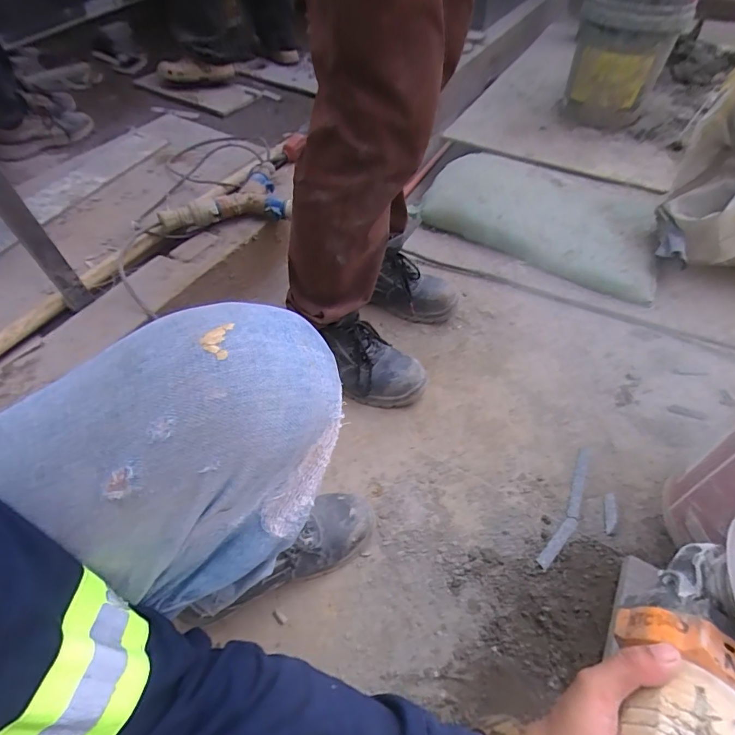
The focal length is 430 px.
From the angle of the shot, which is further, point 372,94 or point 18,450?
point 372,94

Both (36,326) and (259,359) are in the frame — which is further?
(36,326)

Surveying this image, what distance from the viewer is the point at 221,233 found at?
3.161 ft

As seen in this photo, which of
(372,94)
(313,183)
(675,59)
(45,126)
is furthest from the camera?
(675,59)

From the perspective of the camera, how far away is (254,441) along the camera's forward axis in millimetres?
199

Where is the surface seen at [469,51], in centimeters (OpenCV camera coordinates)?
(40.5, -125.8, 170.7)

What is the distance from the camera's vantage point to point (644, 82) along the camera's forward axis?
1.271m

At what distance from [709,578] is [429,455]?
45.1 centimetres

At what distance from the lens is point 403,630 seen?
570 millimetres

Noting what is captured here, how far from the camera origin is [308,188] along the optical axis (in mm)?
537

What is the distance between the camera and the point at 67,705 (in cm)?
18.1

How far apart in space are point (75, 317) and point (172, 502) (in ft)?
2.534

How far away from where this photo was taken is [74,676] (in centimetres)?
18.6

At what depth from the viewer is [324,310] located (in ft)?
2.258

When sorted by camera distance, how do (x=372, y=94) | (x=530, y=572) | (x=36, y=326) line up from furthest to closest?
(x=36, y=326), (x=530, y=572), (x=372, y=94)

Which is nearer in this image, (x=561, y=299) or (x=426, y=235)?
(x=561, y=299)

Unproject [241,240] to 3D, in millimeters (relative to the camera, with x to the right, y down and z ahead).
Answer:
(-293, -295, 995)

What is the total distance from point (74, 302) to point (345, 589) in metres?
0.706

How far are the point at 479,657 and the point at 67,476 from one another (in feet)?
1.827

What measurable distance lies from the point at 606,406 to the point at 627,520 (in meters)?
0.207

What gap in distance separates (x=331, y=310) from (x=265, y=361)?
499mm

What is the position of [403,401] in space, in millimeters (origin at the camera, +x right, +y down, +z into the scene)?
(65, 61, 771)

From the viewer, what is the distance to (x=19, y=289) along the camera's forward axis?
84.2cm
